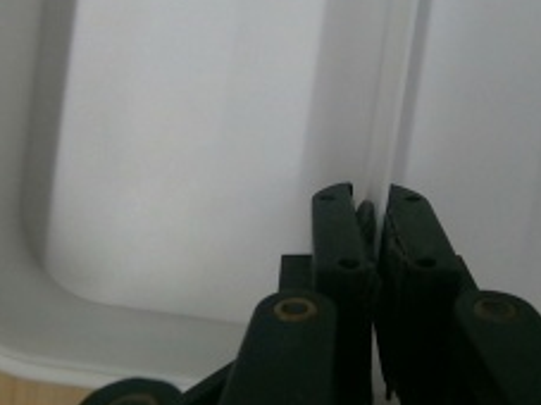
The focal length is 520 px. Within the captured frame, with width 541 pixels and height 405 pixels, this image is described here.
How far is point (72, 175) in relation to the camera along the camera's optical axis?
175mm

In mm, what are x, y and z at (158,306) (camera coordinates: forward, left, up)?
(174, 36, -34)

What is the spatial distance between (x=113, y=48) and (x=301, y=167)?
7.3cm

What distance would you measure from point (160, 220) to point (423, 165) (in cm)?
8.9

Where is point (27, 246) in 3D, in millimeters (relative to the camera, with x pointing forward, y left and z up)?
(174, 78, -14)

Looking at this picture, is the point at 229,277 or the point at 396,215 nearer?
the point at 396,215

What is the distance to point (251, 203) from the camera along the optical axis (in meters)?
0.173

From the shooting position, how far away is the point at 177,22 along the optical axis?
0.566 ft

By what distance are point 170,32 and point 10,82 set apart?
0.050 m

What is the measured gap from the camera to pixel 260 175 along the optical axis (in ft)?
0.566

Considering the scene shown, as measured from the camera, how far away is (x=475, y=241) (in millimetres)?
171

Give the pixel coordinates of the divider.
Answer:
(403,55)

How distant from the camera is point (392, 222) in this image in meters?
0.093

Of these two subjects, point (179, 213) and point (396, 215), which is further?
point (179, 213)

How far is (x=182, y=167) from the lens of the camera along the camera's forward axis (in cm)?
17.4

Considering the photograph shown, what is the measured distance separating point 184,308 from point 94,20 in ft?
0.326

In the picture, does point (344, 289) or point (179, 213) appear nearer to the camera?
point (344, 289)

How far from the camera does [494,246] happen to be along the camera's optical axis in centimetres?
17.1
